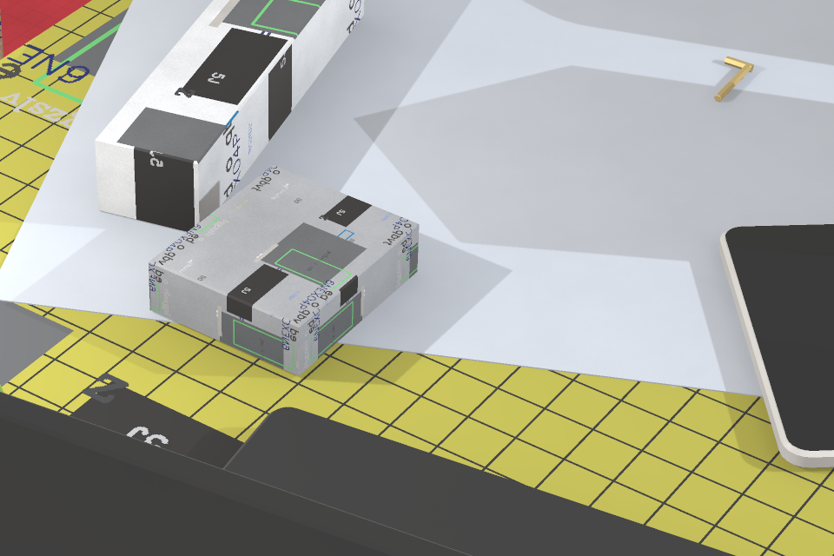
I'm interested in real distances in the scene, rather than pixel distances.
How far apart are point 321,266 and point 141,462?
377mm

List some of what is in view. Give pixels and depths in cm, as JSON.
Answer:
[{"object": "box", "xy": [284, 268], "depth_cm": 104.3}]

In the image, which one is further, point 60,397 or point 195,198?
point 195,198

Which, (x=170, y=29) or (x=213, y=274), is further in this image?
(x=170, y=29)

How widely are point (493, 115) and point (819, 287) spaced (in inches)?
7.23

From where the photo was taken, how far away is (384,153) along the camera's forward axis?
1155 mm

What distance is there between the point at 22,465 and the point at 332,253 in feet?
1.20

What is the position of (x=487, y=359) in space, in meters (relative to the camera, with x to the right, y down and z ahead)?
(0.028, 0.032, 1.042)

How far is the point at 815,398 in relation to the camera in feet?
3.33

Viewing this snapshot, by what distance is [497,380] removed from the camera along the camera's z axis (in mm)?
1033

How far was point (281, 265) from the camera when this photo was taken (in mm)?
1045

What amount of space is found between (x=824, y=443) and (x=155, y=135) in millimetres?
301

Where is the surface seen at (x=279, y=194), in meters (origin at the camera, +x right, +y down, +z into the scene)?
(-0.056, -0.034, 1.084)

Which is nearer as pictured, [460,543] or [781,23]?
[460,543]

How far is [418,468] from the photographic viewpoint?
0.97 meters

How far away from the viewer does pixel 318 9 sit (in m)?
1.18

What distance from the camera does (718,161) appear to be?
1158 millimetres

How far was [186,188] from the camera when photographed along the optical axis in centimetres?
109.0
